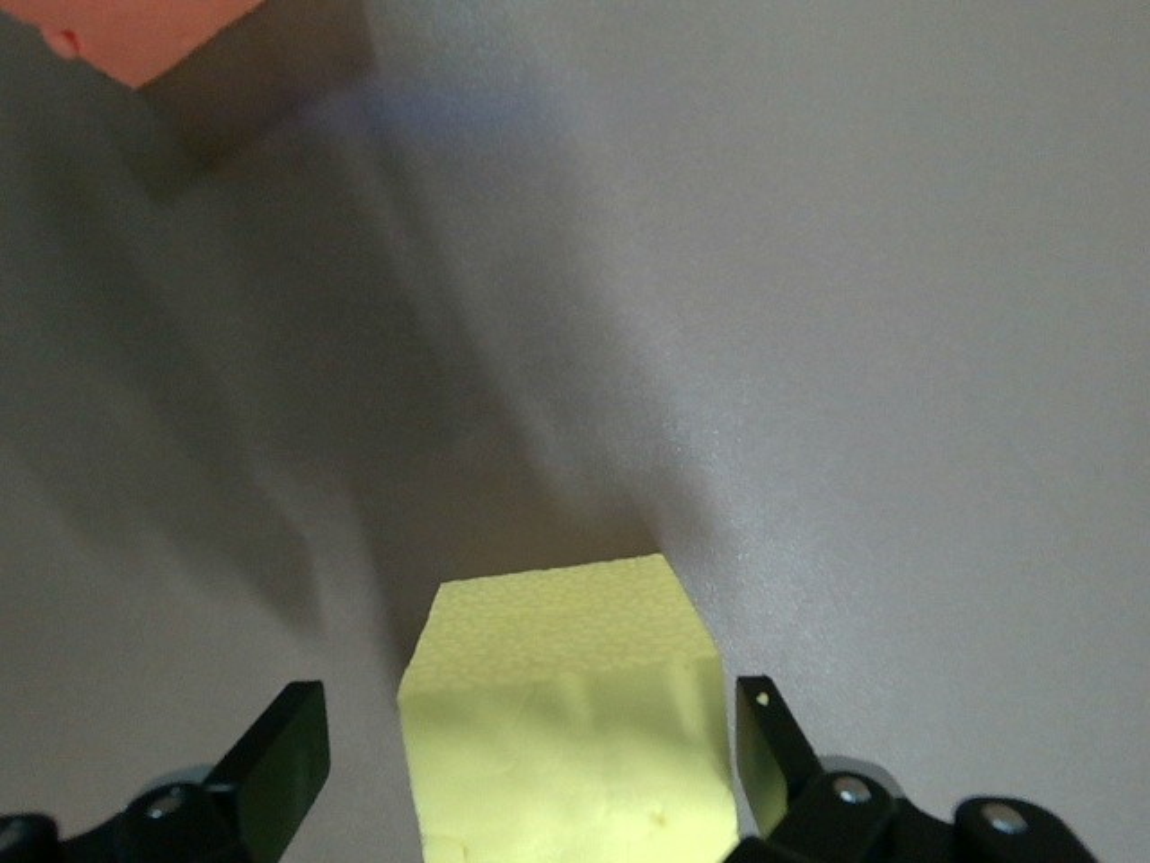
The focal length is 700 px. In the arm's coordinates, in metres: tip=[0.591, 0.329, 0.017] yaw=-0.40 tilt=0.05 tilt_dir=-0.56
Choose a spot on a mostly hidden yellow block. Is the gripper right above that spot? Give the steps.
Mostly hidden yellow block: at (566, 721)
Spot straight below the gripper: (533, 687)
Offset right in the picture ≈ 0.006 m
Offset up in the picture ≈ 0.013 m (as if seen from straight overhead; perspective puts the point's pixel below the landing spot)
Picture right, in the arm's axes = (cos(yaw), sin(yaw)) = (cos(-0.40), sin(-0.40)) = (0.921, -0.389)
Picture up, in the arm's axes = (-sin(yaw), cos(yaw)) = (0.389, 0.921)
Move = offset right × picture right + offset up × picture up = 0.006 × (0.921, -0.389) + 0.013 × (0.389, 0.921) = (0.011, 0.010) m
Target = tip + move = (0.591, 0.329) + (0.011, 0.010) = (0.602, 0.339) m
Length of the move = √(0.011² + 0.010²) = 0.015 m
Lined up (within 0.02 m)? 0.015 < 0.02, so yes
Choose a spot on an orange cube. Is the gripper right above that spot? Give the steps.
Orange cube: at (155, 36)
Spot straight below the gripper: (533, 687)
Offset right in the picture ≈ -0.078 m
Offset up in the picture ≈ 0.147 m
Picture right, in the arm's axes = (cos(yaw), sin(yaw)) = (cos(-0.40), sin(-0.40)) = (0.921, -0.389)
Picture up, in the arm's axes = (-sin(yaw), cos(yaw)) = (0.389, 0.921)
Move = offset right × picture right + offset up × picture up = -0.078 × (0.921, -0.389) + 0.147 × (0.389, 0.921) = (-0.015, 0.166) m
Target = tip + move = (0.591, 0.329) + (-0.015, 0.166) = (0.576, 0.495) m
Length of the move = √((-0.015)² + 0.166²) = 0.167 m
Lined up (within 0.02 m)? 0.167 ≥ 0.02, so no
